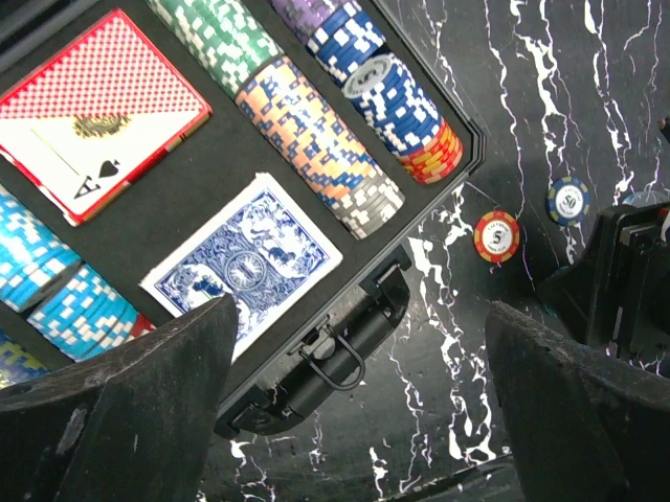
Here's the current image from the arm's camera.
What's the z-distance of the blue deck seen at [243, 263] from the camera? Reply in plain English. The distance between the lens and the blue deck seen at [243, 263] is 24.8 centimeters.
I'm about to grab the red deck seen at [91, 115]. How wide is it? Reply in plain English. Width-wise, the red deck seen at [91, 115] comes in at 9.0 centimeters.
